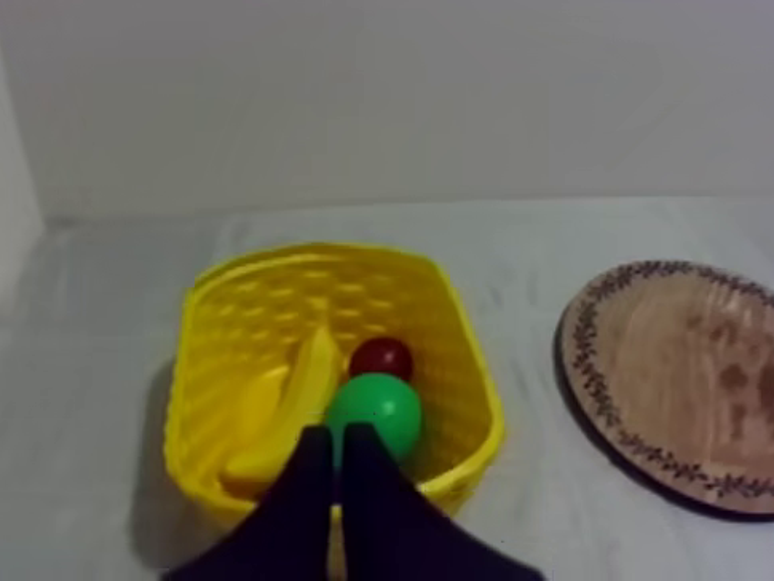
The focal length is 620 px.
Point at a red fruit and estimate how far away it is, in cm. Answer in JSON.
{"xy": [383, 355], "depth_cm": 44.2}
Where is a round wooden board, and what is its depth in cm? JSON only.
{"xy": [707, 377], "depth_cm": 44.3}
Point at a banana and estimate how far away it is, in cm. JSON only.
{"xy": [252, 465], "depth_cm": 37.4}
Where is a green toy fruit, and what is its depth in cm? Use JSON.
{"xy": [375, 401], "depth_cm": 38.0}
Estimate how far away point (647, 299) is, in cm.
52.8
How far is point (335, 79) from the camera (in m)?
0.629
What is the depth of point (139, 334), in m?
0.550
